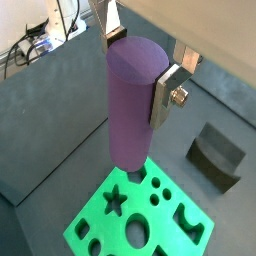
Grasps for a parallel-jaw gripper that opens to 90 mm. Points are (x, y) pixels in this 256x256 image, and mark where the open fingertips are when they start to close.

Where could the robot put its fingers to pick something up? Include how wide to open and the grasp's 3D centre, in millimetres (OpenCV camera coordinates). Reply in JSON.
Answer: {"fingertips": [[209, 182], [221, 166]], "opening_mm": 55, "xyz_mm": [235, 87, 402]}

